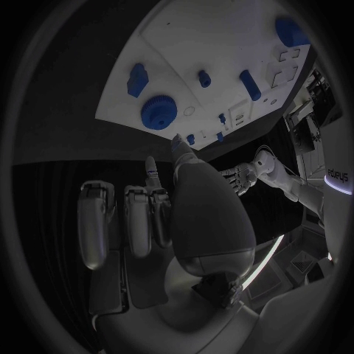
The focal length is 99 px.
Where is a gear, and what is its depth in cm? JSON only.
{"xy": [158, 113], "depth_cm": 13.6}
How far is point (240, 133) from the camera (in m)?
0.37
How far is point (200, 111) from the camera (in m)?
0.19
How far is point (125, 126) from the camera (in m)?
0.17
